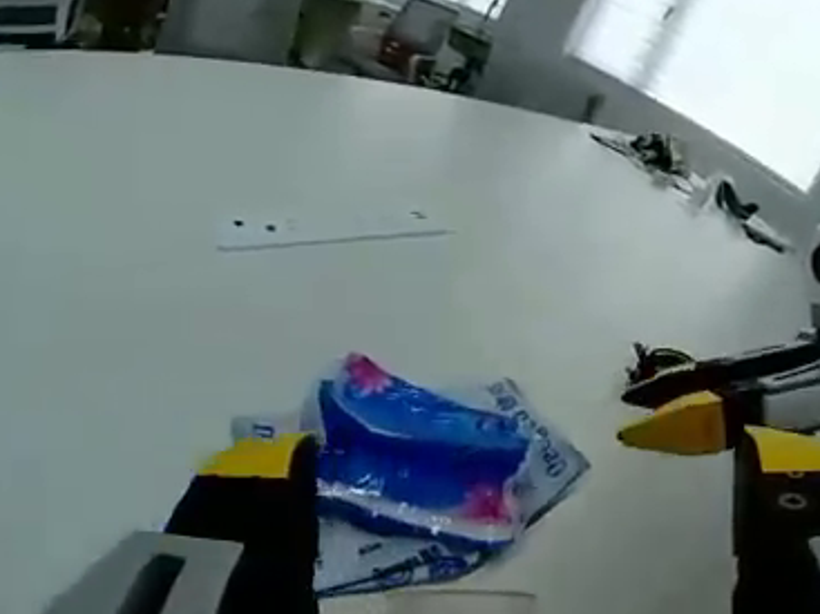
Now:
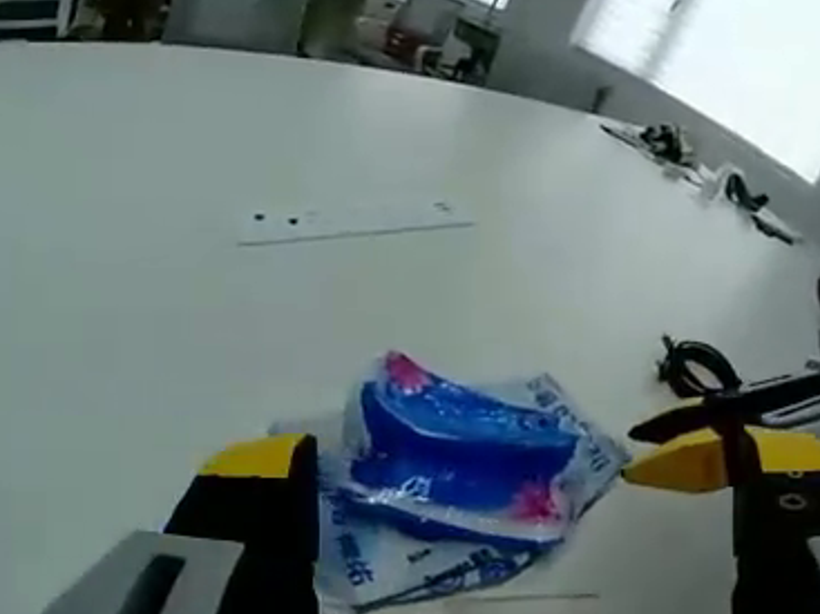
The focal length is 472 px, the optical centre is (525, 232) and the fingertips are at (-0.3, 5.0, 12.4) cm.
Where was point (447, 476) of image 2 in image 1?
[402, 474]
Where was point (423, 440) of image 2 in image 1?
[377, 439]
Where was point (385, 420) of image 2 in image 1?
[341, 418]
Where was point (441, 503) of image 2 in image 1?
[394, 499]
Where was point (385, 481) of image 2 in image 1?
[340, 476]
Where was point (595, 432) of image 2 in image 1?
[554, 437]
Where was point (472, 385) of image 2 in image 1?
[433, 387]
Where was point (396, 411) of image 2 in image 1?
[352, 411]
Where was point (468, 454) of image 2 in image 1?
[421, 453]
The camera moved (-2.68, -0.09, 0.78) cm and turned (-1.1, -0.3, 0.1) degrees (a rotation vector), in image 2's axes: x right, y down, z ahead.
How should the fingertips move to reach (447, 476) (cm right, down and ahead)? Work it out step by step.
Match in image 1: (402, 474)
Lens distortion: too large to triangulate
Depth by eye ≈ 23.6 cm
Right of the camera ≈ -4.3 cm
Down from the camera ≈ 13.7 cm
From the fingertips = (right, down, depth) - fingertips = (-4.3, 13.7, 23.6) - (-0.3, 5.0, 12.4) = (-4.0, 8.7, 11.2) cm
Is that point where the fingertips would close? no
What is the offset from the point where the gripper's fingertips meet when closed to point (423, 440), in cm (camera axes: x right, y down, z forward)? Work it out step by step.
Match in image 1: (377, 439)
Lens distortion: too large to triangulate
Depth by eye ≈ 23.4 cm
Right of the camera ≈ -5.5 cm
Down from the camera ≈ 11.3 cm
From the fingertips = (right, down, depth) - fingertips = (-5.5, 11.3, 23.4) - (-0.3, 5.0, 12.4) = (-5.2, 6.3, 11.0) cm
Is that point where the fingertips would close? no
